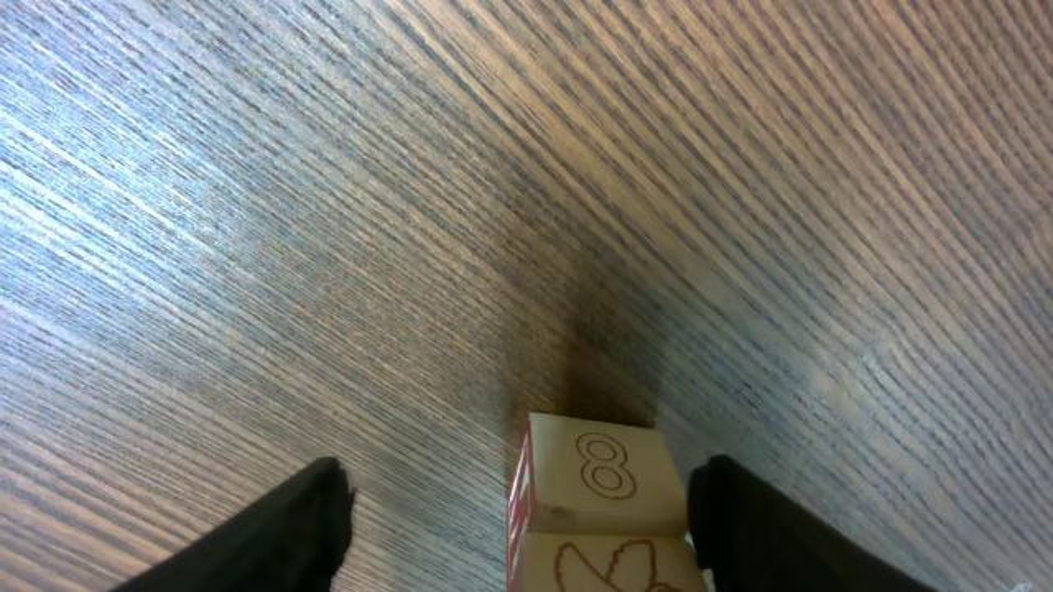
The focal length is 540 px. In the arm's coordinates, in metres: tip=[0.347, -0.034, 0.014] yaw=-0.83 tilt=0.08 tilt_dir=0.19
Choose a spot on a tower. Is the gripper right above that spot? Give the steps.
Tower: pixel (601, 494)
Spot straight below the gripper: (520, 448)
Gap right in the image ~ 0.015 m
Gap up in the image ~ -0.006 m
Image right, in the arm's axes = (cos(yaw), sin(yaw)) = (cos(-0.83), sin(-0.83)) = (0.675, -0.738)
Image up, in the arm's axes = (-sin(yaw), cos(yaw)) = (0.738, 0.675)
Move = gap right * image right + gap up * image up = 0.015 * (0.675, -0.738) + (-0.006) * (0.738, 0.675) = (0.006, -0.015) m
Target = tip + move = (0.347, -0.034) + (0.006, -0.015) = (0.353, -0.049) m
Length of the move = sqrt(0.006**2 + (-0.015)**2) = 0.016 m
Lined up (within 0.02 m)? 0.016 < 0.02, so yes
